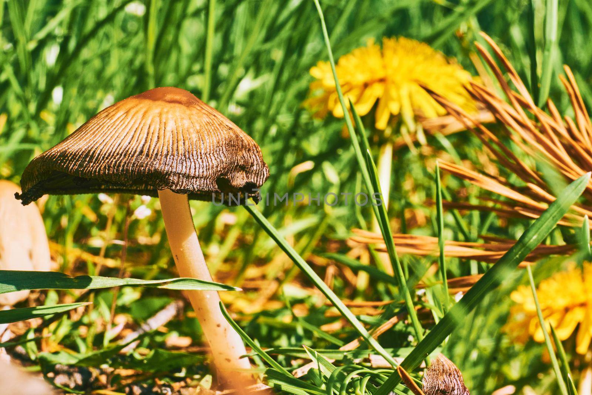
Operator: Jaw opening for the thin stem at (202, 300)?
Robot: 0.6 centimetres
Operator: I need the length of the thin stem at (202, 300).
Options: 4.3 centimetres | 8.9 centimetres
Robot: 4.3 centimetres
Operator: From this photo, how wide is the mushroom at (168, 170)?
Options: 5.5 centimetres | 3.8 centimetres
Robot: 5.5 centimetres
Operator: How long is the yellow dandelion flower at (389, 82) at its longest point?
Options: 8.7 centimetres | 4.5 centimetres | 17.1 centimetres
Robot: 4.5 centimetres
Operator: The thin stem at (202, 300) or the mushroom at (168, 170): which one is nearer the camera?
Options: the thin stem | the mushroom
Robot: the mushroom
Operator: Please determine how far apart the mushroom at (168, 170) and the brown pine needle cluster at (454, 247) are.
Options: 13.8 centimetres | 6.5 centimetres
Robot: 6.5 centimetres
